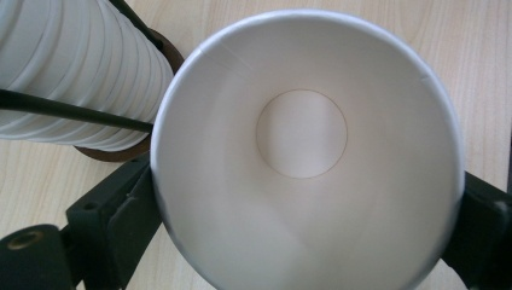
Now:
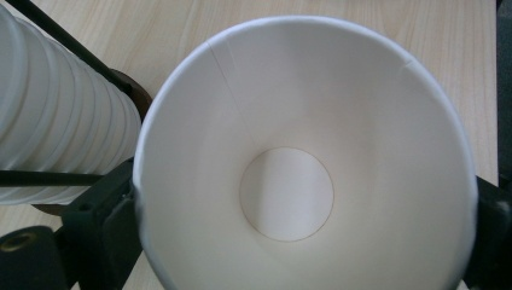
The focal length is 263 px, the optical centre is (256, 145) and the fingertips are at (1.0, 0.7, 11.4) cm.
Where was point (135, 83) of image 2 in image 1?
[165, 40]
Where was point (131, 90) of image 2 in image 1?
[161, 45]
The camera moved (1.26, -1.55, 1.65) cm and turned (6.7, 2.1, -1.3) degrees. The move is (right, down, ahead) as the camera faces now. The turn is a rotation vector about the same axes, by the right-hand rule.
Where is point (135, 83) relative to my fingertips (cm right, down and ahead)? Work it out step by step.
In image 1: (165, 40)
Lens distortion: small
With the camera's turn undone = (165, 40) rotated by (-6.7, -2.1, 1.3) degrees = (160, 71)
Shift in x = 160 - 135 = 25 px
Pixels from centre = 160 - 256 = -96 px
Depth = (focal length * move right - pixels from centre * move ahead) / shift = (263 * 1.26 - (-96) * 1.65) / 25 = (331.38 - (-158.4)) / 25 = 489.78 / 25 = 19.6 cm
Right of the camera = (x - centre x) * depth / focal length = (135 - 256) * 19.6 / 263 = -9.0 cm
Down from the camera = (y - centre y) * depth / focal length = (83 - 145) * 19.6 / 263 = -4.6 cm
Offset = (right, down, depth) - fingertips = (-9.0, -4.6, 19.6) - (1.0, 0.7, 11.4) = (-10.0, -5.3, 8.2) cm
Would the fingertips close on that exact spot? no
